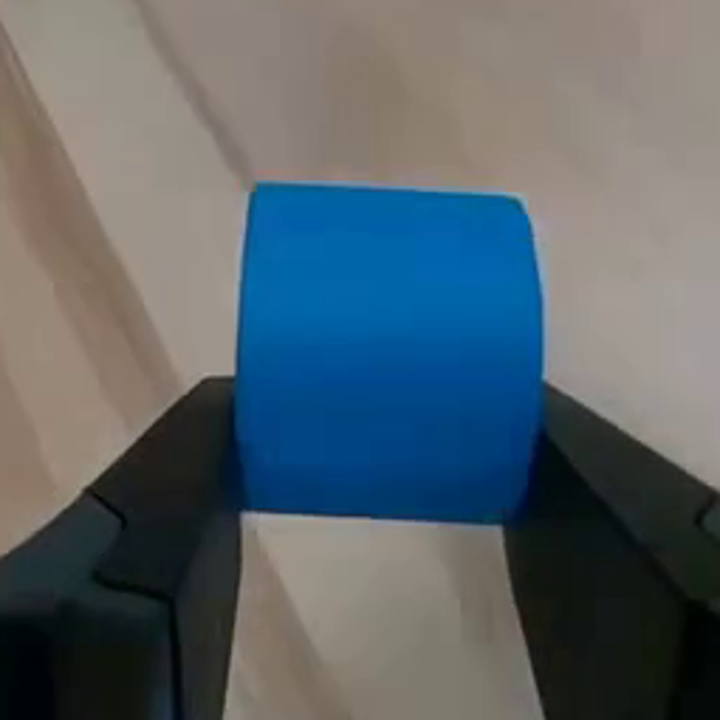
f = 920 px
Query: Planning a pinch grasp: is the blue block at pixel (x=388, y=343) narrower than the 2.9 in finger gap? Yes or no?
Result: yes
